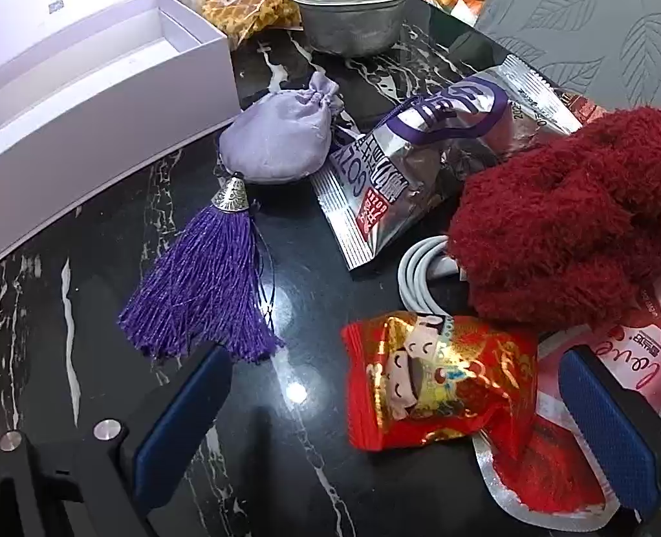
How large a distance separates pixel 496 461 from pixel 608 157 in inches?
4.28

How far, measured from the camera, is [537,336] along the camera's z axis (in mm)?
120

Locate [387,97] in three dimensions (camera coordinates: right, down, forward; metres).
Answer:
(0.036, -0.114, 0.245)

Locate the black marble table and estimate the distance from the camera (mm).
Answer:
[296,470], 124 mm

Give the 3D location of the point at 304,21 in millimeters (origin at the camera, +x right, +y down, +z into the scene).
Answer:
(-25, -182, 256)

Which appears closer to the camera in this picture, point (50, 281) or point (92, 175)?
point (50, 281)

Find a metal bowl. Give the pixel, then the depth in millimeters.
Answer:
(350, 11), 232 millimeters

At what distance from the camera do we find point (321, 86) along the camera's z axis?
7.90 inches

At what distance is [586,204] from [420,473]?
0.335 ft

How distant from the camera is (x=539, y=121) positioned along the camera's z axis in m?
0.142

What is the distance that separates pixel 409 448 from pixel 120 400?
11.3 cm

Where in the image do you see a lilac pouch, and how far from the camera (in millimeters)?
[277, 132], 180 millimeters

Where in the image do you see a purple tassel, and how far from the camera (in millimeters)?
[205, 279], 164 millimeters

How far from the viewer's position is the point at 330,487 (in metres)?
0.120

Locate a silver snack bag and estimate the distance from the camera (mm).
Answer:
(425, 160), 156 mm

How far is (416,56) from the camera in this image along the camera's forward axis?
11.04 inches

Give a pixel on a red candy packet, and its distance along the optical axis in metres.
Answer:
(441,384), 0.109 metres

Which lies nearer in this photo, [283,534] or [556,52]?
[283,534]

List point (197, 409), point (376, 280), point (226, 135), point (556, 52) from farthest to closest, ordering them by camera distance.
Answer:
point (556, 52)
point (226, 135)
point (376, 280)
point (197, 409)

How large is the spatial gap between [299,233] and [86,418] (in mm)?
129

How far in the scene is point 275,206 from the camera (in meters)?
0.193

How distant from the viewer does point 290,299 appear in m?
0.163

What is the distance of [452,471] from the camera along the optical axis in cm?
11.8
